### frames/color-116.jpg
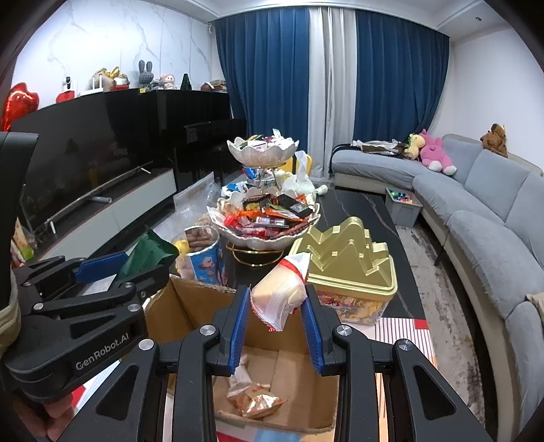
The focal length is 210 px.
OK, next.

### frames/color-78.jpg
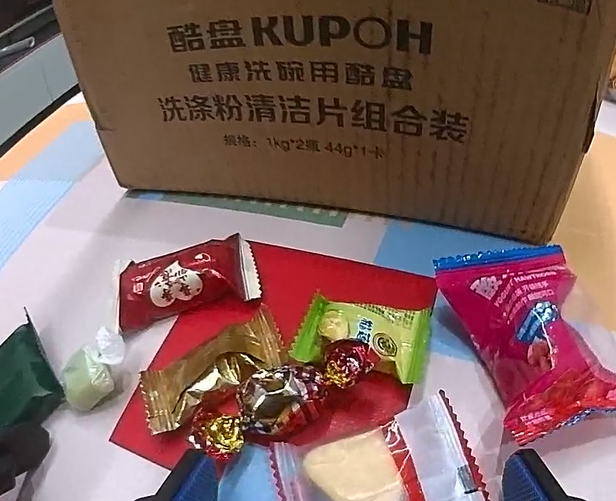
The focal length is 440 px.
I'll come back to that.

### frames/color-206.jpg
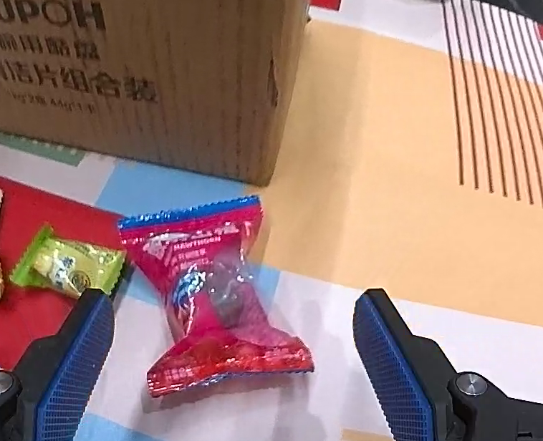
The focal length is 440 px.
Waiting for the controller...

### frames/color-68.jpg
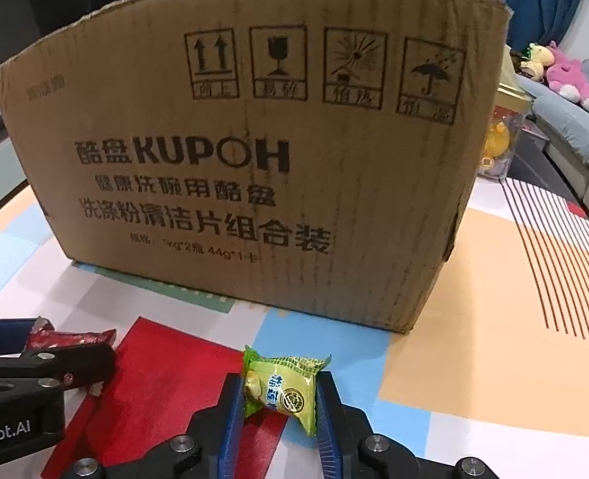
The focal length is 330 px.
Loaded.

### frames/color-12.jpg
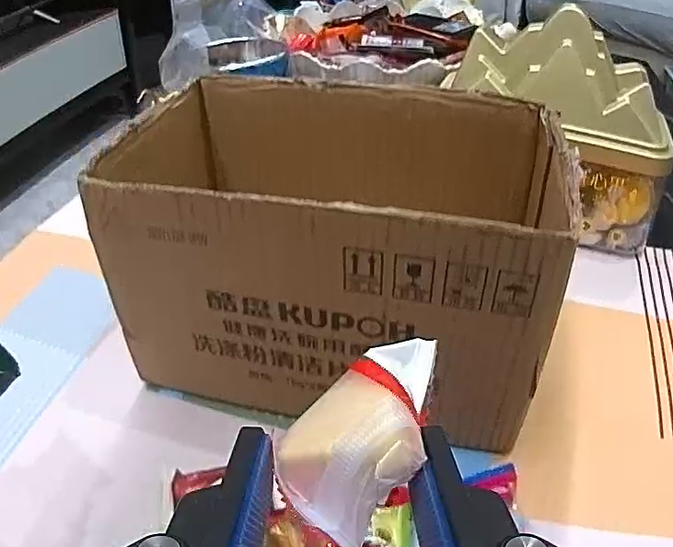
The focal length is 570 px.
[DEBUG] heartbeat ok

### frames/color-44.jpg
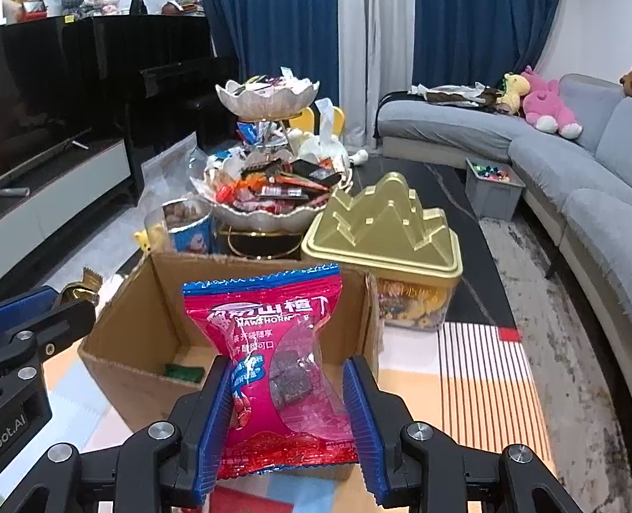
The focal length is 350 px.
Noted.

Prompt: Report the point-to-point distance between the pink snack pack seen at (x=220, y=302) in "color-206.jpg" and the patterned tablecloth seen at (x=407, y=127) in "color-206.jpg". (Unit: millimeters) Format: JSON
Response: {"estimate_mm": 151}

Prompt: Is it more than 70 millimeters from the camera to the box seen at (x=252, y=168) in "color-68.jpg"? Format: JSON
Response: {"estimate": true}

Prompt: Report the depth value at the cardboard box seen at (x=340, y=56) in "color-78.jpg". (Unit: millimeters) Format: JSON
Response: {"estimate_mm": 146}

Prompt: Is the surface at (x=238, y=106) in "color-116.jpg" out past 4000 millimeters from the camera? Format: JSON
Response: {"estimate": false}

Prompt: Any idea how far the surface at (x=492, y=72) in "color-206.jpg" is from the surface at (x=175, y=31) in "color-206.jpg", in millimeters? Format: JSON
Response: {"estimate_mm": 240}

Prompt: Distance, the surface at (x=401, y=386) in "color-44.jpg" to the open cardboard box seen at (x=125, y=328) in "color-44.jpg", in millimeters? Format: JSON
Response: {"estimate_mm": 310}

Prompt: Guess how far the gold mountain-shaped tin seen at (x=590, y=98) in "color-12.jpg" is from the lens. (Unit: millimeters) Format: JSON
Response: {"estimate_mm": 394}

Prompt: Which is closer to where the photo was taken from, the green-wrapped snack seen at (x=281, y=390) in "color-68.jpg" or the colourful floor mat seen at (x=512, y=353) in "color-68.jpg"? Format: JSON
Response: {"estimate": "green-wrapped snack"}

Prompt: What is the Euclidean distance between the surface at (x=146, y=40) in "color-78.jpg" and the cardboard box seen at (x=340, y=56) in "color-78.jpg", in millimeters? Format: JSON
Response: {"estimate_mm": 83}

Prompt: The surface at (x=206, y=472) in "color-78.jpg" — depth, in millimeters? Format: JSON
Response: {"estimate_mm": 103}

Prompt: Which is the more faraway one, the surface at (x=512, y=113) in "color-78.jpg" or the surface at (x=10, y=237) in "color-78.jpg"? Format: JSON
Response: {"estimate": "surface at (x=10, y=237) in \"color-78.jpg\""}

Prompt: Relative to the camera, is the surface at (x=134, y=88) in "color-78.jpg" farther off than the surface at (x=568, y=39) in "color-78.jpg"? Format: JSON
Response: {"estimate": true}

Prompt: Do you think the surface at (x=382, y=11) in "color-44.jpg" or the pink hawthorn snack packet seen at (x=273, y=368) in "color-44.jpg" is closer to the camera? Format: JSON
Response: {"estimate": "pink hawthorn snack packet seen at (x=273, y=368) in \"color-44.jpg\""}

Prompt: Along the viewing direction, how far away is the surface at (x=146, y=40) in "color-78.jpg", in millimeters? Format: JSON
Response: {"estimate_mm": 162}

